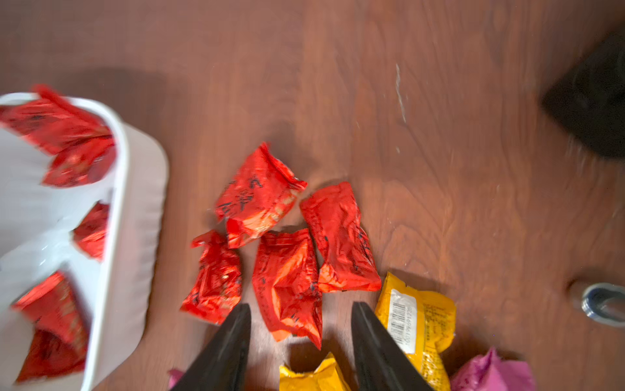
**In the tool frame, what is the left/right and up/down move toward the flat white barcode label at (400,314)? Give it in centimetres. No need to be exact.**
Go 8 centimetres right and 7 centimetres down.

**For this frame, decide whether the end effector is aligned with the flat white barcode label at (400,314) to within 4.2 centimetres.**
No.

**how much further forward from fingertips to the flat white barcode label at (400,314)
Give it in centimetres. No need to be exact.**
5 centimetres or so.

